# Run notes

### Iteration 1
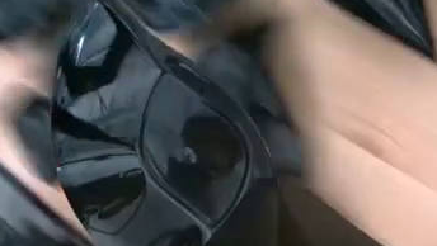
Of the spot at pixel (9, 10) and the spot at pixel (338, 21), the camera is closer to the spot at pixel (338, 21).
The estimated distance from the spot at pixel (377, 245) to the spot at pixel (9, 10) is 346 mm.

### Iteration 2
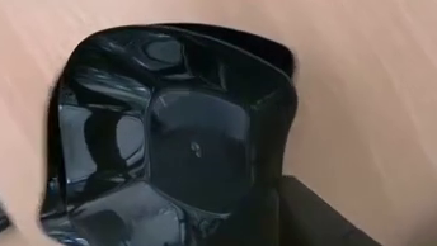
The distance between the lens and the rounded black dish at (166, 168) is 127 mm.
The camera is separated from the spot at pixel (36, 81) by 184 mm.
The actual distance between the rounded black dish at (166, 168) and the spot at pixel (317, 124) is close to 59 mm.
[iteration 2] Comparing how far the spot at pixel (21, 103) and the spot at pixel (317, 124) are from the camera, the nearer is the spot at pixel (317, 124).

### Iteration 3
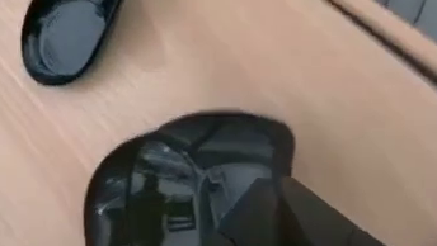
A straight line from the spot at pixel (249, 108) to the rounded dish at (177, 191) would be 61 mm long.
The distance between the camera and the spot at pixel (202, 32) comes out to 201 mm.

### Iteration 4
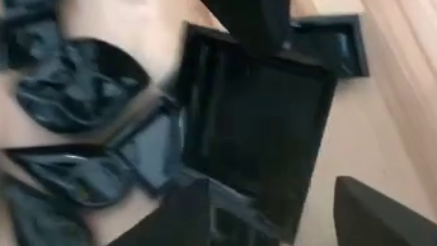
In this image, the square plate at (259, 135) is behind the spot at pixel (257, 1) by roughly 23 mm.

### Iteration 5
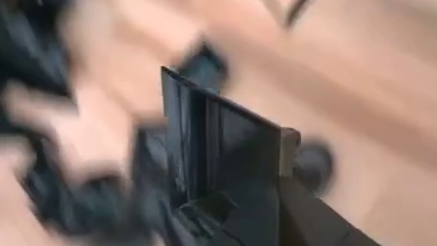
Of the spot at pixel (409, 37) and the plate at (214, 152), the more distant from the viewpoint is the spot at pixel (409, 37).
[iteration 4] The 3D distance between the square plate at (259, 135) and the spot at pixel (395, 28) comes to 271 mm.
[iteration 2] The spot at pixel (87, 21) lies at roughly 176 mm from the camera.
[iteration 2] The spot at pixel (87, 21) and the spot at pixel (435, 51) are 136 mm apart.
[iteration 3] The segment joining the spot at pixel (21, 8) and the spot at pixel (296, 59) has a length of 161 mm.
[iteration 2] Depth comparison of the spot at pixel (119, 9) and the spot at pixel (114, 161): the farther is the spot at pixel (119, 9).
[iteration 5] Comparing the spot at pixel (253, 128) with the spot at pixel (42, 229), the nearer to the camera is the spot at pixel (253, 128).
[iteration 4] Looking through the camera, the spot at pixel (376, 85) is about 332 mm away.
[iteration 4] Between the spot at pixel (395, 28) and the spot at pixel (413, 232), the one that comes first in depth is the spot at pixel (413, 232).
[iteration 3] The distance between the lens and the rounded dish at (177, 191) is 147 mm.
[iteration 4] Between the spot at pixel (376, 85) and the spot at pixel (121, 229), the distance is 229 mm.
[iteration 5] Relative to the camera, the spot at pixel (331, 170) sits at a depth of 362 mm.
